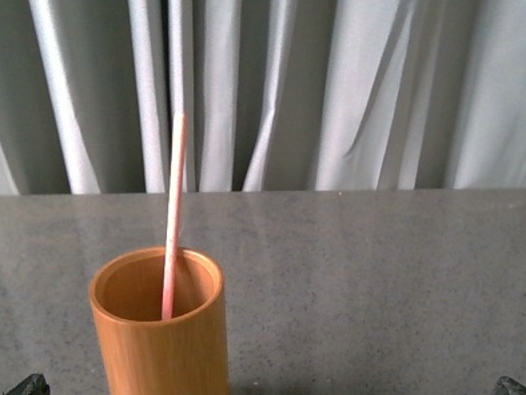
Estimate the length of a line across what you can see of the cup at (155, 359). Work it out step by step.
True span ≈ 7.4 cm
Opposite edges: (105, 362), (226, 356)
Span in the image = √((226 - 105)² + (362 - 356)²) = 121 px
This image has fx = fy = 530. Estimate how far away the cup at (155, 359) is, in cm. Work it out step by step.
Depth = focal length · true span / span in the image = 530 · 7.4 / 121 = 32.4 cm
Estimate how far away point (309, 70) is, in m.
0.642
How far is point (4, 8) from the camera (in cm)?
61.7
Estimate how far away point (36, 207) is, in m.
0.690
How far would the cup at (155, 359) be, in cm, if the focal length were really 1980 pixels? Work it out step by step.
Depth = focal length · true span / span in the image = 1980 · 7.4 / 121 = 121.1 cm
